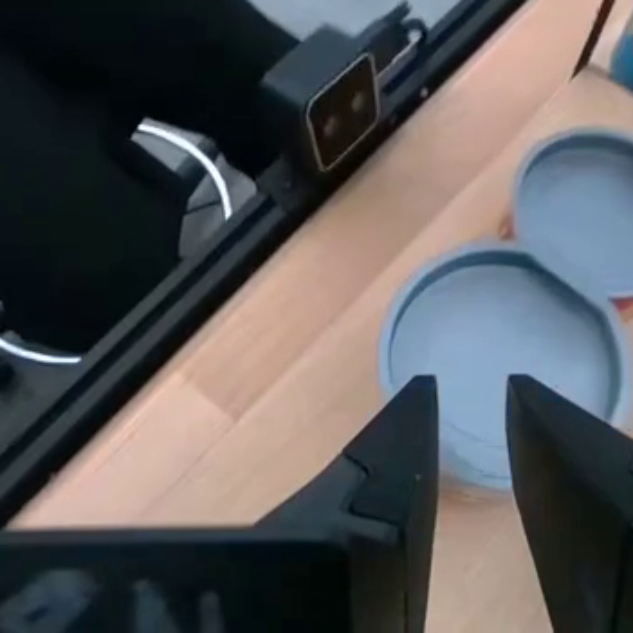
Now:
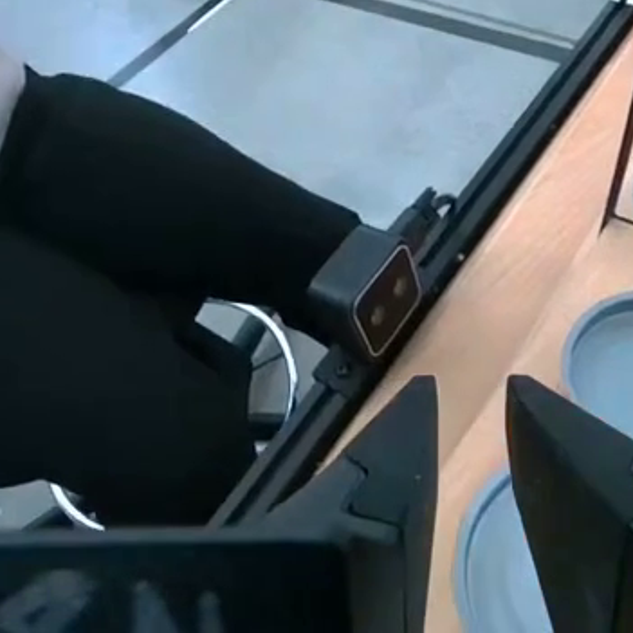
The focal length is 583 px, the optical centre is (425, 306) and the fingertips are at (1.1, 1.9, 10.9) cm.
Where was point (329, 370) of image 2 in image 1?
[272, 181]
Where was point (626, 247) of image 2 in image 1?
[593, 96]
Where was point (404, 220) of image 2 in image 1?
[373, 32]
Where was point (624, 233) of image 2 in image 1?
[594, 83]
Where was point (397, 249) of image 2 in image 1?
[362, 56]
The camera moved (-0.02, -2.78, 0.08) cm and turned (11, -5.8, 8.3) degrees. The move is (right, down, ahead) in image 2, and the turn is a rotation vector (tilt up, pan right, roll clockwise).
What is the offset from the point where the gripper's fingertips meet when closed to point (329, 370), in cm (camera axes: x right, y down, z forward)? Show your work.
In image 1: (272, 181)
Lens distortion: small
Corrected for the turn = (272, 181) rotated by (-11, 5.8, -8.3) degrees = (328, 314)
Disparity in y = 314 - 370 = -56 px
Pixels from centre = 314 - 306 = 8 px
Depth = (focal length * move down - pixels from centre * move ahead) / disparity = (583 * (-2.78) - 8 * 0.08) / (-56) = (-1620.74 - 0.64) / (-56) = -1621.38 / (-56) = 29.0 cm
Right of the camera = (x - centre x) * depth / focal length = (329 - 425) * 29.0 / 583 = -4.8 cm
Down from the camera = (y - centre y) * depth / focal length = (370 - 306) * 29.0 / 583 = 3.2 cm
From the fingertips = (right, down, depth) - fingertips = (-4.8, 3.2, 29.0) - (1.1, 1.9, 10.9) = (-5.9, 1.3, 18.1) cm
If I closed now, would that point be between the fingertips? no
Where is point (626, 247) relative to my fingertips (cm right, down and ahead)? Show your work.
In image 1: (593, 96)
Lens distortion: small
Corrected for the turn = (593, 96) rotated by (-11, 5.8, -8.3) degrees = (624, 186)
Disparity in y = 186 - 247 = -61 px
Pixels from centre = 186 - 306 = -120 px
Depth = (focal length * move down - pixels from centre * move ahead) / disparity = (583 * (-2.78) - (-120) * 0.08) / (-61) = (-1620.74 - (-9.6)) / (-61) = -1611.14 / (-61) = 26.4 cm
Right of the camera = (x - centre x) * depth / focal length = (626 - 425) * 26.4 / 583 = 9.1 cm
Down from the camera = (y - centre y) * depth / focal length = (247 - 306) * 26.4 / 583 = -2.7 cm
From the fingertips = (right, down, depth) - fingertips = (9.1, -2.7, 26.4) - (1.1, 1.9, 10.9) = (8.0, -4.6, 15.5) cm
If I closed now, would that point be between the fingertips? no
